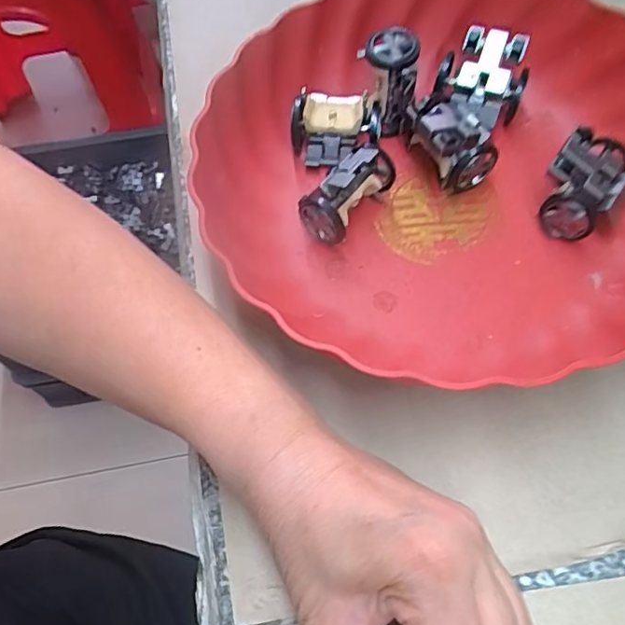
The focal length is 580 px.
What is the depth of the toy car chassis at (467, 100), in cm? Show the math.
Endpoints: (506, 30), (443, 189)
True size ≈ 9.4 cm
Size in the image = √((506 − 443)² + (189 − 30)²) = 171 px
Distance from the camera = focal length × true size / size in the image = 580 × 9.4 / 171 = 31.9 cm
